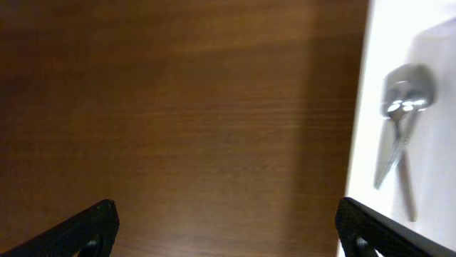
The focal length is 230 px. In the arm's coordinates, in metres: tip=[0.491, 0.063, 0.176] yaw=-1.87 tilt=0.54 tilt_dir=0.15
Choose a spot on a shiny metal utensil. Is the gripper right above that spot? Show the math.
Shiny metal utensil: pixel (409, 92)
Where the gripper would land: (267, 162)
Error right in the picture ≈ 0.137 m
Error up in the picture ≈ 0.075 m
Picture right, in the arm's axes = (cos(yaw), sin(yaw)) = (cos(-1.87), sin(-1.87)) = (-0.295, -0.956)
Picture up, in the arm's axes = (-sin(yaw), cos(yaw)) = (0.956, -0.295)
Move = error right × picture right + error up × picture up = 0.137 × (-0.295, -0.956) + 0.075 × (0.956, -0.295) = (0.031, -0.153) m
New position = tip + move = (0.491, 0.063) + (0.031, -0.153) = (0.522, -0.090) m
Distance to move = √(0.031² + (-0.153)²) = 0.156 m
Lined up (within 0.02 m)? 0.156 ≥ 0.02, so no
